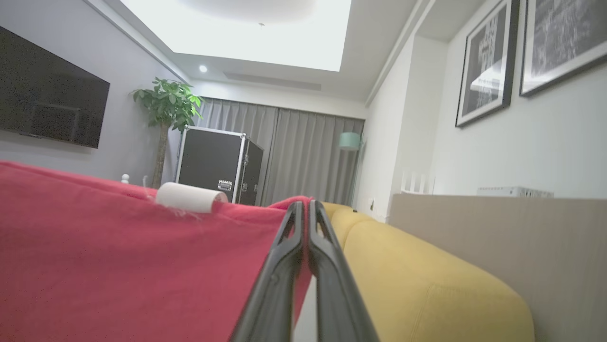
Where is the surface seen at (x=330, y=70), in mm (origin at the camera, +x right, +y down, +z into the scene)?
(345, -1526, 2977)

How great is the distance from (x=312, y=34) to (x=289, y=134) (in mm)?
1523

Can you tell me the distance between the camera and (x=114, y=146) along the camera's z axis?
2663 mm

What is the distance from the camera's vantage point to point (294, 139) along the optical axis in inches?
148.92

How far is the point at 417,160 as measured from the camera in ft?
5.84

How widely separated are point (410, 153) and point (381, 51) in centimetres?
131.3

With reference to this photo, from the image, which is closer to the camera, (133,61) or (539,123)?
(539,123)

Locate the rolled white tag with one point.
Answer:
(189, 197)

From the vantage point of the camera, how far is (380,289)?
720mm

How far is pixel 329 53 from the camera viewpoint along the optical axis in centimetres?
278.7

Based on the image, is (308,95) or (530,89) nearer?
(530,89)

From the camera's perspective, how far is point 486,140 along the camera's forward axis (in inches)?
46.82

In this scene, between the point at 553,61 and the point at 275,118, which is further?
the point at 275,118

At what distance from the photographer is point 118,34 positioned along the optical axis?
246.0 centimetres

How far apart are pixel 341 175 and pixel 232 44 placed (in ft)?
7.76

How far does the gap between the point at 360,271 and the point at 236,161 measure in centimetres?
202.6

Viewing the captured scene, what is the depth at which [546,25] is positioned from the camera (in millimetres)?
860

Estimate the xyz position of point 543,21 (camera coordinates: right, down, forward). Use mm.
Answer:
(968, -681, 870)
